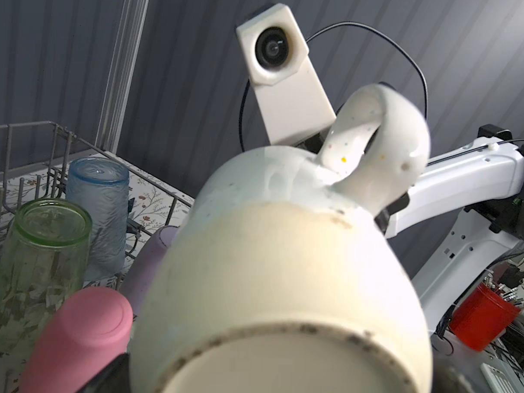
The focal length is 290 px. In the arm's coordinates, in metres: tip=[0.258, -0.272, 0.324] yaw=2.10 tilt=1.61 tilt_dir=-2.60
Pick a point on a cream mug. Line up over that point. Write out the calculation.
Cream mug: pixel (294, 338)
Spot straight below the gripper: (276, 371)
Gap right in the picture ≈ -0.010 m (measured in the arm's xy plane; from this camera angle, the point appears right of the landing spot)
Gap up in the picture ≈ -0.022 m (measured in the arm's xy plane; from this camera angle, the point appears above the landing spot)
Picture right, in the arm's axes = (cos(yaw), sin(yaw)) = (cos(2.10), sin(2.10)) = (-0.505, 0.863)
Picture up, in the arm's axes = (-sin(yaw), cos(yaw)) = (-0.863, -0.505)
Move = gap right × picture right + gap up × picture up = -0.010 × (-0.505, 0.863) + (-0.022) × (-0.863, -0.505) = (0.024, 0.002) m
New position = tip + move = (0.258, -0.272) + (0.024, 0.002) = (0.282, -0.270) m
Length of the move = √(0.024² + 0.002²) = 0.024 m
Lined up before the move (within 0.02 m)? 0.024 ≥ 0.02, so no
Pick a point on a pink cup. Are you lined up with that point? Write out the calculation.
Pink cup: pixel (84, 338)
Spot straight below the gripper: (276, 371)
Gap right in the picture ≈ -0.105 m
Gap up in the picture ≈ 0.114 m
Picture right, in the arm's axes = (cos(yaw), sin(yaw)) = (cos(2.10), sin(2.10)) = (-0.505, 0.863)
Picture up, in the arm's axes = (-sin(yaw), cos(yaw)) = (-0.863, -0.505)
Move = gap right × picture right + gap up × picture up = -0.105 × (-0.505, 0.863) + 0.114 × (-0.863, -0.505) = (-0.045, -0.148) m
New position = tip + move = (0.258, -0.272) + (-0.045, -0.148) = (0.213, -0.420) m
Length of the move = √((-0.045)² + (-0.148)²) = 0.155 m
Lined up (within 0.02 m)? 0.155 ≥ 0.02, so no
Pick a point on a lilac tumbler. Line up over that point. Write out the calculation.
Lilac tumbler: pixel (141, 273)
Spot straight below the gripper: (276, 371)
Gap right in the picture ≈ -0.101 m
Gap up in the picture ≈ 0.241 m
Picture right, in the arm's axes = (cos(yaw), sin(yaw)) = (cos(2.10), sin(2.10)) = (-0.505, 0.863)
Picture up, in the arm's axes = (-sin(yaw), cos(yaw)) = (-0.863, -0.505)
Move = gap right × picture right + gap up × picture up = -0.101 × (-0.505, 0.863) + 0.241 × (-0.863, -0.505) = (-0.157, -0.209) m
New position = tip + move = (0.258, -0.272) + (-0.157, -0.209) = (0.101, -0.481) m
Length of the move = √((-0.157)² + (-0.209)²) = 0.261 m
Lined up before the move (within 0.02 m)? 0.261 ≥ 0.02, so no
